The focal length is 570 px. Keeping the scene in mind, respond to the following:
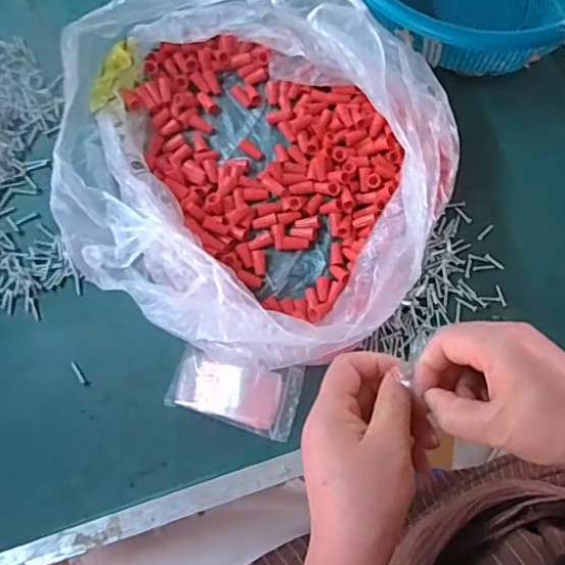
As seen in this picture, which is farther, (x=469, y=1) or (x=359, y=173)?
(x=469, y=1)

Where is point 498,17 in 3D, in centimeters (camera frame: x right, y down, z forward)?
(22.6, -27.6, 56.2)

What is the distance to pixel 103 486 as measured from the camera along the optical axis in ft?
1.577

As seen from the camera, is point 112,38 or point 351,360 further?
point 112,38

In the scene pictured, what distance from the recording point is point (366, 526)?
302mm

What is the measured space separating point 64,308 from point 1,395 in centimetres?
8.3

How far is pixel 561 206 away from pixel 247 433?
0.353 metres

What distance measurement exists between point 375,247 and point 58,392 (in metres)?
0.286

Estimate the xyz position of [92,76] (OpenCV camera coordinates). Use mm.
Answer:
(-164, -184, 535)

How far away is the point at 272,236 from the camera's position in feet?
1.699

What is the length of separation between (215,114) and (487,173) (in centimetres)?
26.8

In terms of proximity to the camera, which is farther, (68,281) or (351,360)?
(68,281)

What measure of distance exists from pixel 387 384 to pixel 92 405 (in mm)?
264

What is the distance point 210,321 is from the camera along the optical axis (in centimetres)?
41.6

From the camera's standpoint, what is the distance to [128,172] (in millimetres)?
485

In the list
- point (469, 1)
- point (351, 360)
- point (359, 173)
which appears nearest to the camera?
point (351, 360)

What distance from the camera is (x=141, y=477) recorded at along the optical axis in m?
0.481

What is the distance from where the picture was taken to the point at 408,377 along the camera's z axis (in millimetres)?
349

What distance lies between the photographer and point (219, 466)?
48.3cm

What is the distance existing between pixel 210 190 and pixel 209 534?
0.964ft

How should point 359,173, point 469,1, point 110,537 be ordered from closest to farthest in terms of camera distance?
point 110,537, point 359,173, point 469,1

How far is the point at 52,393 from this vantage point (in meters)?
0.503

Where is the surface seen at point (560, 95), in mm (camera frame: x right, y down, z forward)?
(277, -187, 532)
